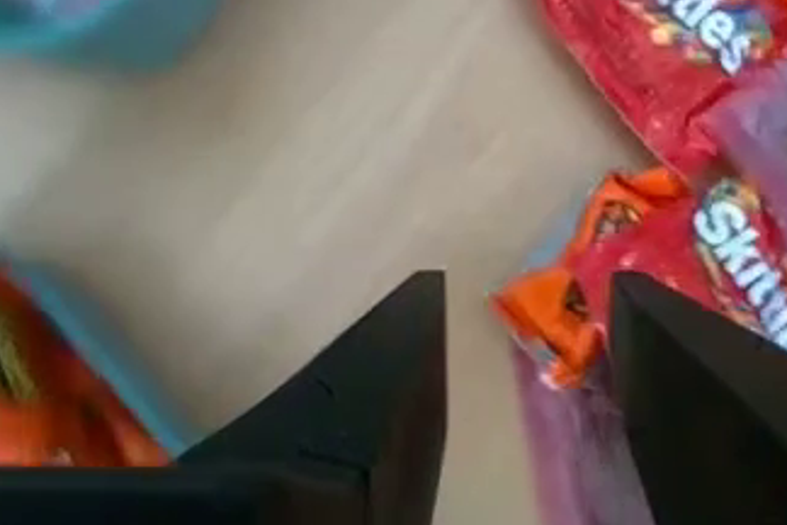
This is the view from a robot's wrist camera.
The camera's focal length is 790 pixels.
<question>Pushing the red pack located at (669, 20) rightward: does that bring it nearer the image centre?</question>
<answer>no</answer>
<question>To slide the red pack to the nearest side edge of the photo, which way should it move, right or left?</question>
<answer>right</answer>
